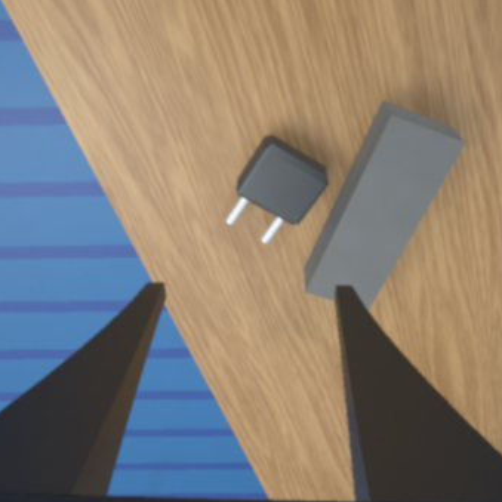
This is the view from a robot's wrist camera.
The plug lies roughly 82 mm from the fingertips.
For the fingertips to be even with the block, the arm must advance 78 mm.
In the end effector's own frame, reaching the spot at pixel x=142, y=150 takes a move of 54 mm left, 4 mm up and 96 mm forward.
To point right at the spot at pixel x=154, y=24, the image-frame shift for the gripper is up.
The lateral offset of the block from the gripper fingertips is 50 mm right.
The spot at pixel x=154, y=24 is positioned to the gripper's left.
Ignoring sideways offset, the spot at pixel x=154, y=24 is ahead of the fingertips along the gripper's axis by 96 mm.
